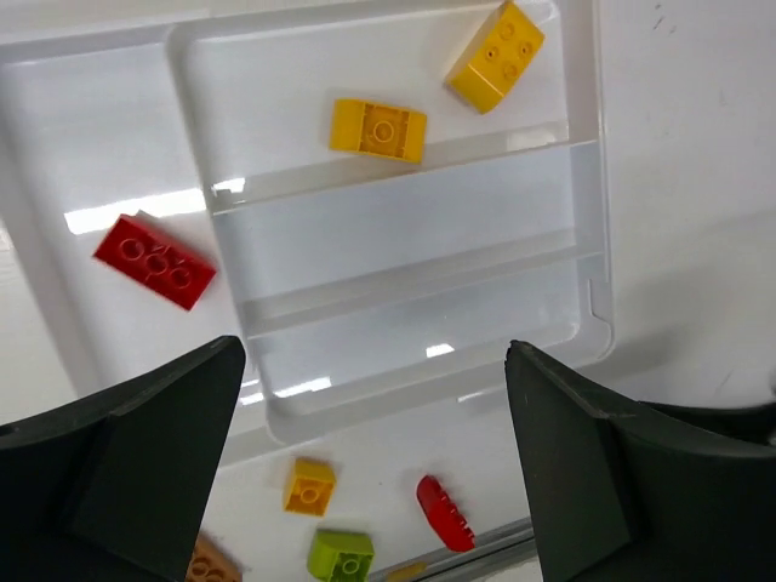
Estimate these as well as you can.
Packing a shelf left to right in the order shown in the photo, does the small yellow plastic brick at <367, 127> go in before or after the red lego at <136, 249>?
Answer:
After
Shifting the small yellow plastic brick at <367, 127> which way, right or left in the camera view, would widen the horizontal gap between it and the red lego at <136, 249>?
Answer:
Right
If this photo were flipped upside down, would the small yellow plastic brick at <367, 127> appear below the red lego at <136, 249>?
Answer:
Yes
